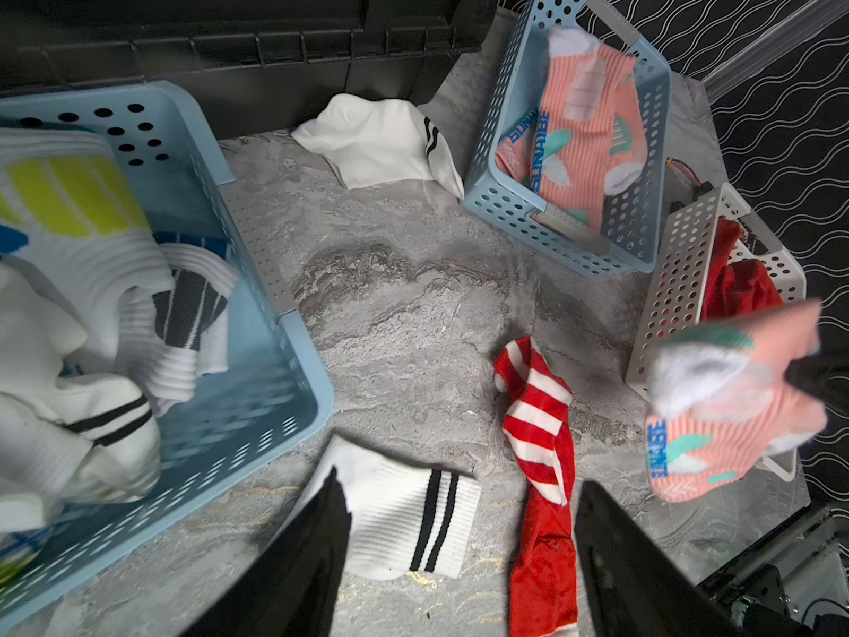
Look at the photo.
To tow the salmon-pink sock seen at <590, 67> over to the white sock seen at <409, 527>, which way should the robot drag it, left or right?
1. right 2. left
2. left
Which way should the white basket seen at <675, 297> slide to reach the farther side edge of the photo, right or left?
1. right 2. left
2. left
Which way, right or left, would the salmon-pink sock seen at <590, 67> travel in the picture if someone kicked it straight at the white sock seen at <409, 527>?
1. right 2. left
2. left
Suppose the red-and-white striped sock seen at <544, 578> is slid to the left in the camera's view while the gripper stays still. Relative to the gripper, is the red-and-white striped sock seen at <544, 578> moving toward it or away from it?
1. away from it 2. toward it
2. toward it
